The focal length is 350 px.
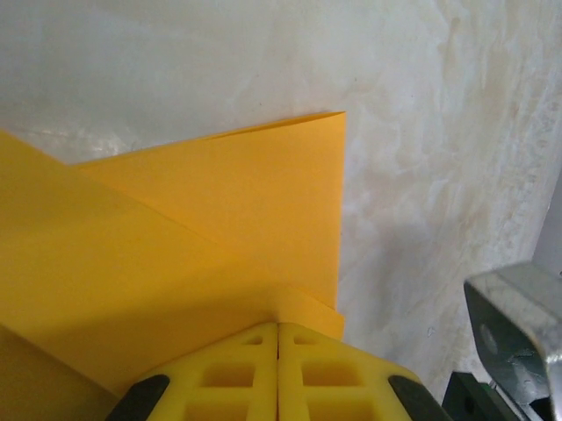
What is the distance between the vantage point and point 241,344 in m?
0.077

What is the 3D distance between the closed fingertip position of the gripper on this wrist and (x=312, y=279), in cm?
1.9

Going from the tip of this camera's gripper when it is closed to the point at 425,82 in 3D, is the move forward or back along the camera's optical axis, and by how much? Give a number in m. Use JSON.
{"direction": "forward", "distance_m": 0.028}

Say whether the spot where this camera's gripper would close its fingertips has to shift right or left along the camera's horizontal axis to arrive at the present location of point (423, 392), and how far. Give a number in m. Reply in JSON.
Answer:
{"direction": "right", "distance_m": 0.025}

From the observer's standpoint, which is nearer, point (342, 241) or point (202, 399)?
point (202, 399)

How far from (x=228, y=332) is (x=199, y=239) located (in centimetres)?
2.6

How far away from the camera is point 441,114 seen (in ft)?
0.455

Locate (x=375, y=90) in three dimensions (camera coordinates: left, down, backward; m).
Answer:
(-0.029, -0.036, -0.100)

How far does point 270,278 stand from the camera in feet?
0.273

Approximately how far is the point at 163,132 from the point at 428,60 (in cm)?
10.2

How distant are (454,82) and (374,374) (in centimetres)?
12.5

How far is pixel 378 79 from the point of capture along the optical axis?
0.100 m

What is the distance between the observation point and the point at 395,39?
0.332 ft

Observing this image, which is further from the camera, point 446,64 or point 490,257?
point 490,257

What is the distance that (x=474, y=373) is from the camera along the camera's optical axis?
38.8 centimetres

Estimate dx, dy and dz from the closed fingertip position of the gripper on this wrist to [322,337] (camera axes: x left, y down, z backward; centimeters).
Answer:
(-1.0, -0.5, 1.2)

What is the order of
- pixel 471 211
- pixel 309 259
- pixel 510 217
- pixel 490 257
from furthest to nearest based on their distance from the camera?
pixel 510 217 > pixel 490 257 > pixel 471 211 > pixel 309 259

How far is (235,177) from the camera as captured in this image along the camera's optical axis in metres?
0.069

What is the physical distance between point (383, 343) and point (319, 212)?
9.7 cm

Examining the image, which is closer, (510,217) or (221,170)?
(221,170)

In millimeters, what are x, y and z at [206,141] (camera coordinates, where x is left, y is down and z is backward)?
(13, -13, -63)

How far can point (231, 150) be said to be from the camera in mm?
67

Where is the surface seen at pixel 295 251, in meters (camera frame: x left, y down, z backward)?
(-0.005, 0.010, -0.088)

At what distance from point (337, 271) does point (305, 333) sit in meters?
0.030

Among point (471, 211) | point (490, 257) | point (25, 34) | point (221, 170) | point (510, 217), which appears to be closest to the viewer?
point (25, 34)

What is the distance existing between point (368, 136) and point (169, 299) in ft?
0.240

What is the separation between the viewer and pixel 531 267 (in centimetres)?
11.2
